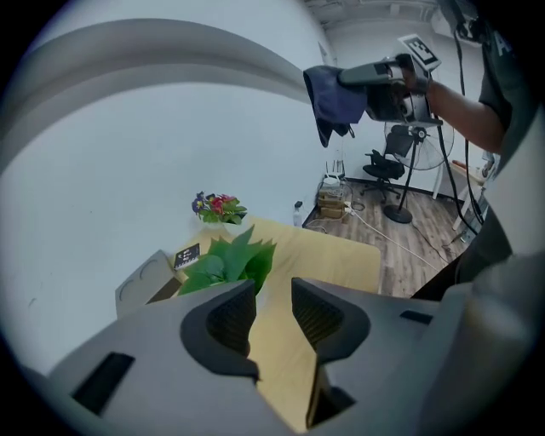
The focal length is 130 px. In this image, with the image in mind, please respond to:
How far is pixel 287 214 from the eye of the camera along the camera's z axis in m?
1.110

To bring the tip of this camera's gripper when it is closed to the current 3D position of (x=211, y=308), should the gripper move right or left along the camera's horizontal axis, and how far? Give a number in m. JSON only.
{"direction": "left", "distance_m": 0.038}

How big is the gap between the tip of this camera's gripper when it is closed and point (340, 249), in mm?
288

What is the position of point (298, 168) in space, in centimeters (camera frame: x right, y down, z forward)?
(23.9, -46.5, 110.6)

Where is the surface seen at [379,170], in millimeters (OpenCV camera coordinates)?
(1737, -787, 1647)

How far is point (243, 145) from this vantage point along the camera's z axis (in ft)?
1.931

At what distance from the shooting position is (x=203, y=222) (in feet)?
1.654

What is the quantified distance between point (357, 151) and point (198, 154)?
260.9cm

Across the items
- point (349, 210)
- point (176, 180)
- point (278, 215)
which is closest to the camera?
point (176, 180)

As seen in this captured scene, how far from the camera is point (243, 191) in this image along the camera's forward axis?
0.658 m

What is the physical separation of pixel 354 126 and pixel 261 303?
9.064 feet

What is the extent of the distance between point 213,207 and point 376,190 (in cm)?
270.0

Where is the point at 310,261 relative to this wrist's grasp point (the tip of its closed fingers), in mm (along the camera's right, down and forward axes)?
(93, 59, 210)

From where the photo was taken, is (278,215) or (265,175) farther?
(278,215)

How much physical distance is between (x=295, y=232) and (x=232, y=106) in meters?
0.636

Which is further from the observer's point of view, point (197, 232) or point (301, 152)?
point (301, 152)

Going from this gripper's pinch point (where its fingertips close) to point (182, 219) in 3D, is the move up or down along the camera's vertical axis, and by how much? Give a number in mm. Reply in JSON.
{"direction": "up", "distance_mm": 53}

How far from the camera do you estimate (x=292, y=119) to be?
0.882m

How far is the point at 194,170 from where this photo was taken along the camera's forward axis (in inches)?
17.00

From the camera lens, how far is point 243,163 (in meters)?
0.617

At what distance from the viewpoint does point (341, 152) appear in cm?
207.4

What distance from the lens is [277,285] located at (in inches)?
11.18

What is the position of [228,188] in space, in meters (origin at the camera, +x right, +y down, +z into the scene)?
(-0.207, -0.145, 0.581)

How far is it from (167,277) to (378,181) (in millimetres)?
2834

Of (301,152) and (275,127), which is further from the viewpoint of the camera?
(301,152)

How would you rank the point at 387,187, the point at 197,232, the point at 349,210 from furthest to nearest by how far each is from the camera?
the point at 387,187 → the point at 349,210 → the point at 197,232

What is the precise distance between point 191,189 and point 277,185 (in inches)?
23.22
